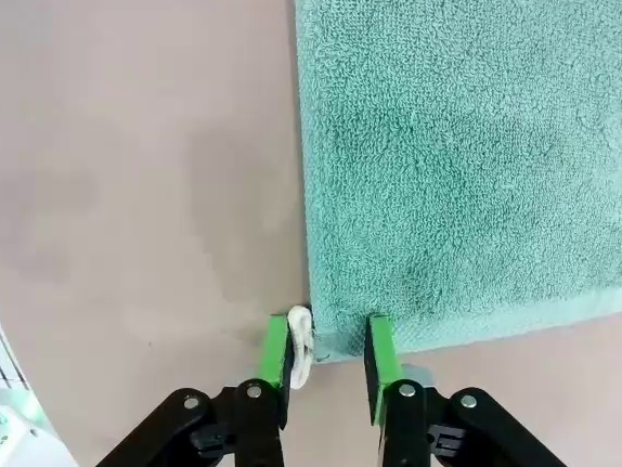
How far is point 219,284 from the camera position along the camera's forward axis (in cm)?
14.5

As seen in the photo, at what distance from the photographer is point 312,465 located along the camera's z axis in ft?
0.614

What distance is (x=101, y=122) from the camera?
0.393ft

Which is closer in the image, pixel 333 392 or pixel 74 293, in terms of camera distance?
pixel 74 293

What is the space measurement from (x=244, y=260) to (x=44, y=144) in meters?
0.089

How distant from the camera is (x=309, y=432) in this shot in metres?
0.177

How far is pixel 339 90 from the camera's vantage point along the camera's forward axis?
12.2 cm

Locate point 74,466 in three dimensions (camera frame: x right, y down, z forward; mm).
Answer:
(-275, 266, 337)

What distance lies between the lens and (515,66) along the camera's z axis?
0.121 metres

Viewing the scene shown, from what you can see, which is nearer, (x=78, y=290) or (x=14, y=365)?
(x=78, y=290)

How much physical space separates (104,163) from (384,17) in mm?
108

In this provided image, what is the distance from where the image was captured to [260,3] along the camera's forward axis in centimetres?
11.0

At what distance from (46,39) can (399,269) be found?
159mm

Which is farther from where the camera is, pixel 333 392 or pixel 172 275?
pixel 333 392

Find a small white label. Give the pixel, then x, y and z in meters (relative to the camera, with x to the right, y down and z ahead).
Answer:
(301, 345), at (-0.004, 0.043, 0.149)

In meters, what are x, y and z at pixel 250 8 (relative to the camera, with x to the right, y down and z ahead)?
(-0.019, -0.072, 0.111)

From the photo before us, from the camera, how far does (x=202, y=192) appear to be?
132 millimetres

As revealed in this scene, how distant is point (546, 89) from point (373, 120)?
0.234 feet
